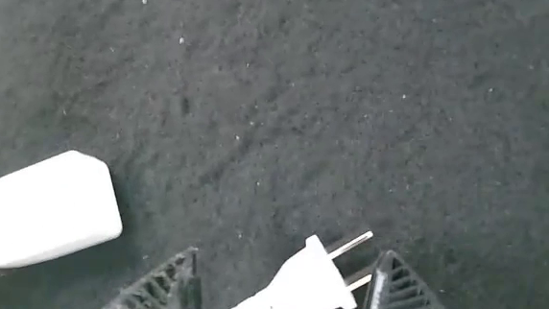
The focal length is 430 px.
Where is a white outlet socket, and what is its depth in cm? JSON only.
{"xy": [44, 210], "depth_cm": 15.3}
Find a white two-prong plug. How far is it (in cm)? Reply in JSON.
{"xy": [300, 279], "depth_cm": 13.8}
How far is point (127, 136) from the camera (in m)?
0.168
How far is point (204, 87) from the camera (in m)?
0.165
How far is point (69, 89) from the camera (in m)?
0.176
